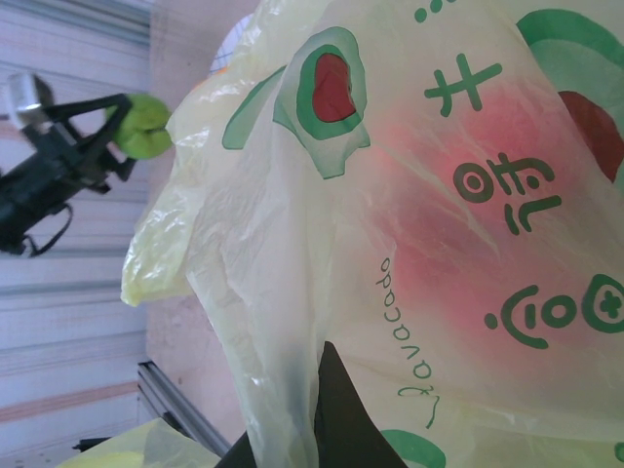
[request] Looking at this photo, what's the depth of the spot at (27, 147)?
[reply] 27.5 in
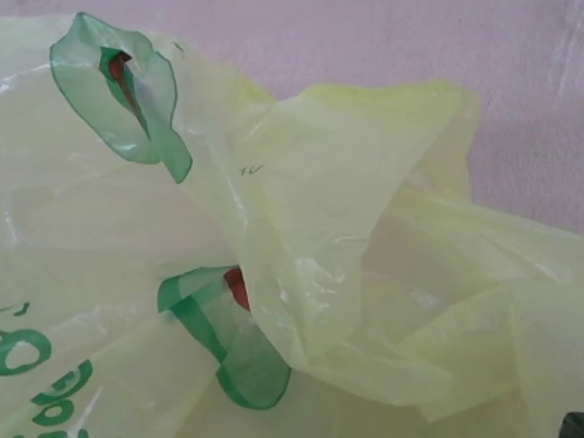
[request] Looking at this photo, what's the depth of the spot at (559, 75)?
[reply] 10.0 in
